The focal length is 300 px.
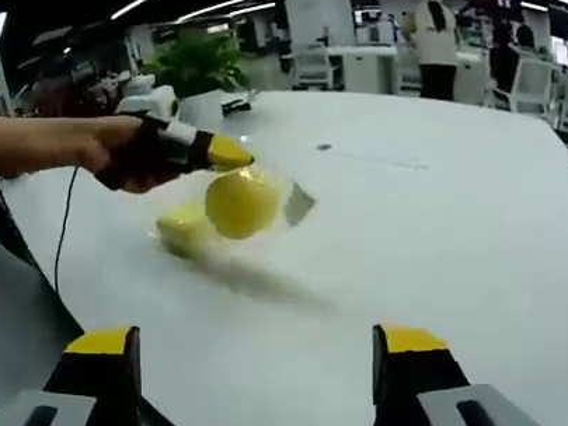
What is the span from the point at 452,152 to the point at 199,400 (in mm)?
656

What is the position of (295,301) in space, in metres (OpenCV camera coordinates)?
(0.014, 0.100, 0.323)

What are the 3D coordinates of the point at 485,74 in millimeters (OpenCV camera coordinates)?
(2004, -1288, 2156)

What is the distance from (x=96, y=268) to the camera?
0.398 meters

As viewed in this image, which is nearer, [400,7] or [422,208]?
[422,208]

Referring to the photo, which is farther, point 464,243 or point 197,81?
point 197,81

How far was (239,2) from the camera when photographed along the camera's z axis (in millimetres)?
4406

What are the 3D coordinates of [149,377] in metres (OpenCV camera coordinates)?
(-0.133, 0.172, 0.248)

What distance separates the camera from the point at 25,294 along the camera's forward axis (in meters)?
0.307

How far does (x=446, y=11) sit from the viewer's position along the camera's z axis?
6.004 feet

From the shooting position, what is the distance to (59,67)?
382.9 centimetres

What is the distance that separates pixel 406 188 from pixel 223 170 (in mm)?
328

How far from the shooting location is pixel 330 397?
224mm

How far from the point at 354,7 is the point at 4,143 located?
6.120 m

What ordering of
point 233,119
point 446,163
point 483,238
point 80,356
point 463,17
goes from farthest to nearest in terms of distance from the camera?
point 463,17, point 233,119, point 446,163, point 483,238, point 80,356

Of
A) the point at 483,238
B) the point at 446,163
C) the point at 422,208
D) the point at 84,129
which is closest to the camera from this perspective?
the point at 84,129

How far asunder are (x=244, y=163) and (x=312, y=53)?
10.936 ft

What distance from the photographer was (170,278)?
14.66 inches

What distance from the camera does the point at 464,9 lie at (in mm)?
3939

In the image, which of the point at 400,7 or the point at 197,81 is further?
the point at 400,7

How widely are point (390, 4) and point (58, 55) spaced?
642.2 cm

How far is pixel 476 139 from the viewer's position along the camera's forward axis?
63.2 centimetres

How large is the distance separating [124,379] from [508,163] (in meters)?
0.726
